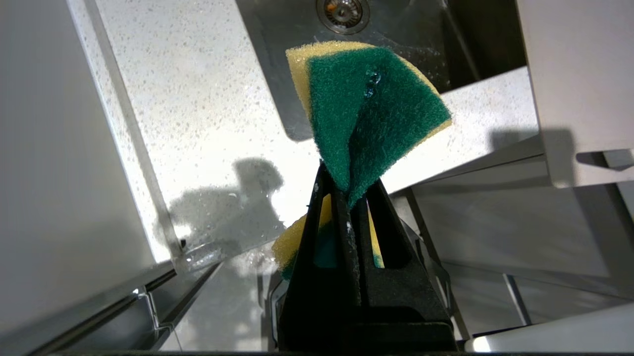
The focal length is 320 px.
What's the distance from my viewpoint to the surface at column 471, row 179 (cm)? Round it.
88 centimeters
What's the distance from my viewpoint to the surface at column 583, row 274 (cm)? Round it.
66 centimeters
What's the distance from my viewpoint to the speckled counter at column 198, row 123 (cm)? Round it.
37 centimeters
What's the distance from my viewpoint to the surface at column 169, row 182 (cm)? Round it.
35 centimeters
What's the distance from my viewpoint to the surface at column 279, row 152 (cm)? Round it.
38 centimeters
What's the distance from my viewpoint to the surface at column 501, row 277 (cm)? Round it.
89 centimeters
